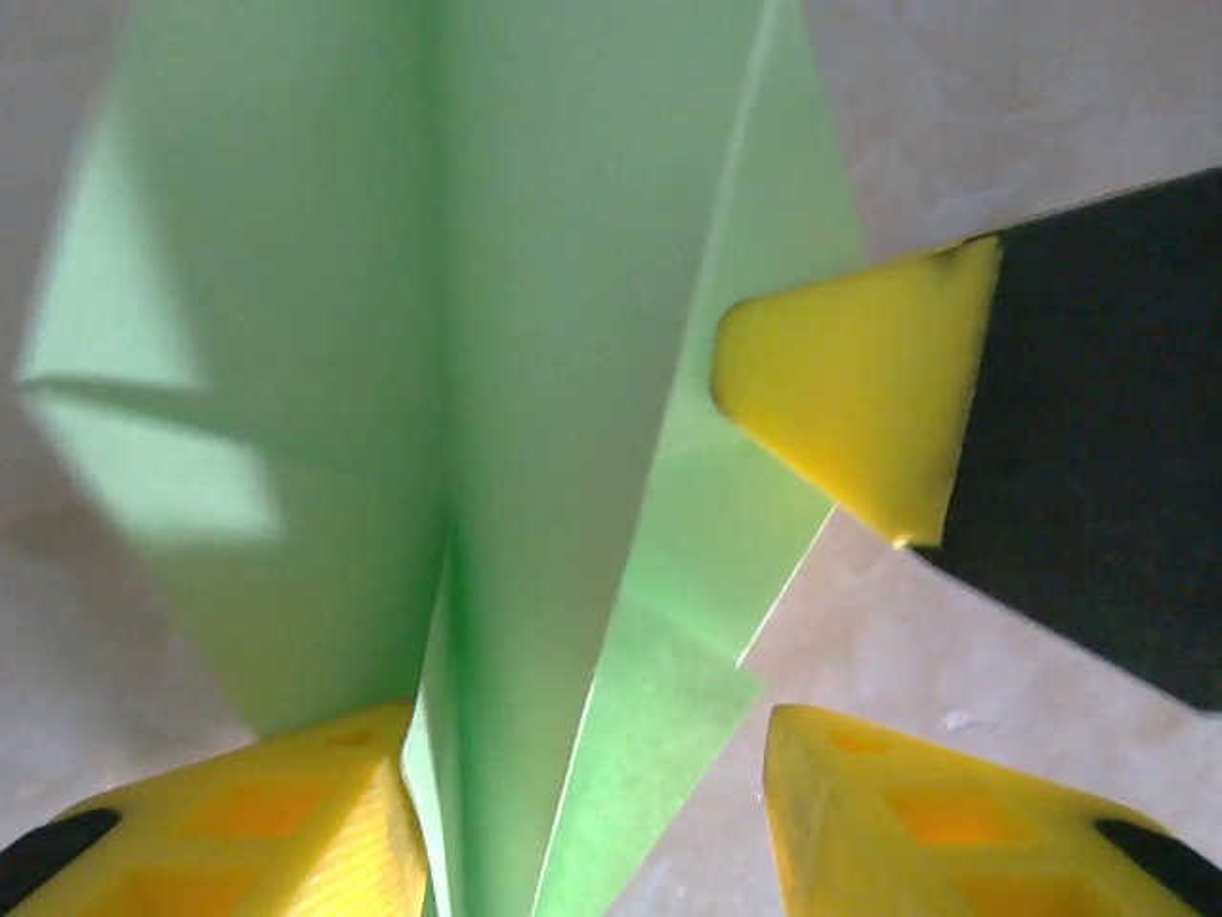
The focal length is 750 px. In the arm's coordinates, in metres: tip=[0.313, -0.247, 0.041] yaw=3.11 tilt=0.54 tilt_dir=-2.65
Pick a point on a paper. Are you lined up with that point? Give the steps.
Paper: at (392, 253)
Spot straight below the gripper: (525, 654)
Error right in the picture ≈ -0.018 m
Error up in the picture ≈ 0.059 m
Picture right, in the arm's axes = (cos(yaw), sin(yaw)) = (cos(3.11), sin(3.11)) = (-1.000, 0.032)
Picture up, in the arm's axes = (-sin(yaw), cos(yaw)) = (-0.032, -1.000)
Move = error right × picture right + error up × picture up = -0.018 × (-1.000, 0.032) + 0.059 × (-0.032, -1.000) = (0.016, -0.060) m
Target = tip + move = (0.313, -0.247) + (0.016, -0.060) = (0.329, -0.307) m
Distance to move = √(0.016² + (-0.060)²) = 0.062 m
Lined up (within 0.02 m)? 0.062 ≥ 0.02, so no
